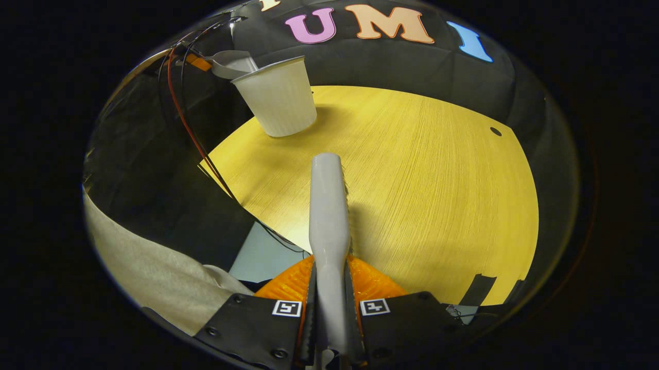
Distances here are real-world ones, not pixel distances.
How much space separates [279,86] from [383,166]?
0.246 metres

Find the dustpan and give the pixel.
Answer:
(231, 62)

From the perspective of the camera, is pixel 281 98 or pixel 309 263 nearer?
pixel 309 263

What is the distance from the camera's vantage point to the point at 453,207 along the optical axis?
196 mm

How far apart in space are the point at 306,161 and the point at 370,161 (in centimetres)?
11.7

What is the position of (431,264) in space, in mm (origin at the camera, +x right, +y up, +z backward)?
(132, -90, -170)

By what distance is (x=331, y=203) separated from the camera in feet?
0.405

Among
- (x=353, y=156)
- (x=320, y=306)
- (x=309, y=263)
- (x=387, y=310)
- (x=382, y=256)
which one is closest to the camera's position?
(x=387, y=310)

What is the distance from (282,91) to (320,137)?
0.137 metres

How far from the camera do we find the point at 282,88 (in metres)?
0.237

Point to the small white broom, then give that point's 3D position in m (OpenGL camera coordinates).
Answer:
[327, 200], at (0.001, 0.001, -0.125)

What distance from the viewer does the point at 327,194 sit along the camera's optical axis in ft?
0.417

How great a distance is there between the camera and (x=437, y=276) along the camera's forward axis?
159 millimetres

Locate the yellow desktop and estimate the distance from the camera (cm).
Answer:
(422, 185), 22.8 cm

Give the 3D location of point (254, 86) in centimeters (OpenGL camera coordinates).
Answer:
(-12.9, 23.3, -21.6)

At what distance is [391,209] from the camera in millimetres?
221

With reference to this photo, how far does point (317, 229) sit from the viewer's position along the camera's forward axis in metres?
0.115

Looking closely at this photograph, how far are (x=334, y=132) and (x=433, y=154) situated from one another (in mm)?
204

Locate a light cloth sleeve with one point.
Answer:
(149, 277)

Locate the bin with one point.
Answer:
(278, 97)

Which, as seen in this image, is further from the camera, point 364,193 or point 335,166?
point 364,193

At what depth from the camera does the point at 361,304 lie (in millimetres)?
68
